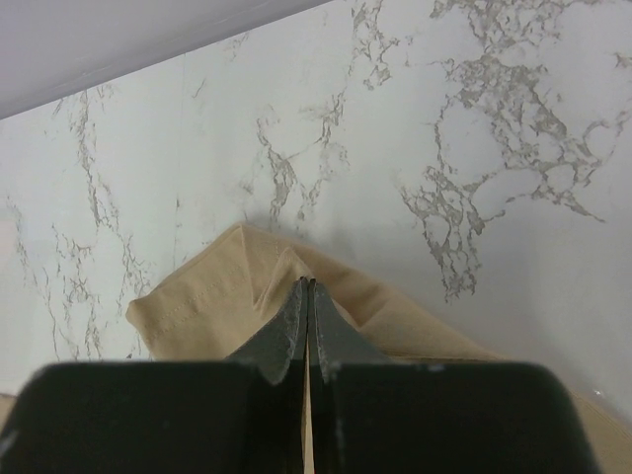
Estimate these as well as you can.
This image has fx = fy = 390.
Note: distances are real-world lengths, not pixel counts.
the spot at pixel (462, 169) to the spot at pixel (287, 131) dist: 0.085 meters
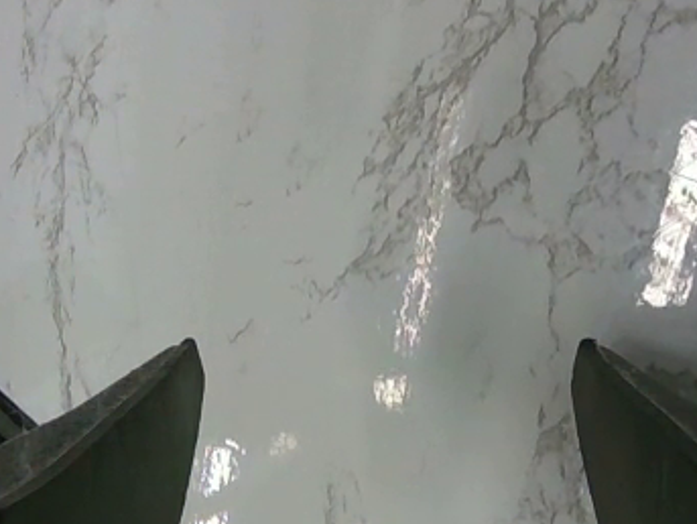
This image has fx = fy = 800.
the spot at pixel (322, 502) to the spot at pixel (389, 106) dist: 0.102 meters
